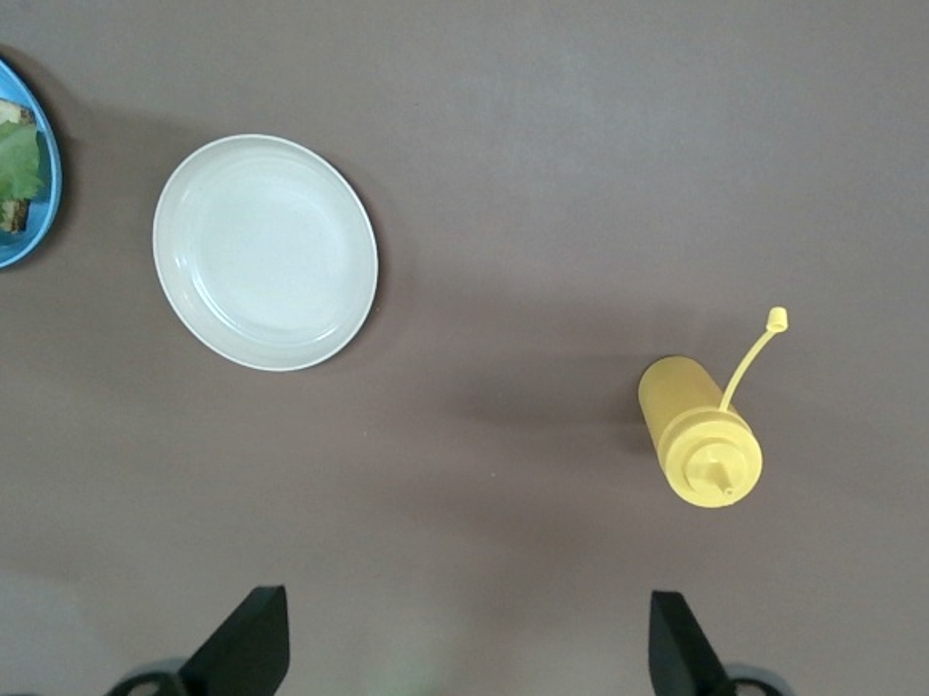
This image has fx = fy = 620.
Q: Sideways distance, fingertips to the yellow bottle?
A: 0.135m to the right
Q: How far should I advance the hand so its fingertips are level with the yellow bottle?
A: 0.224m
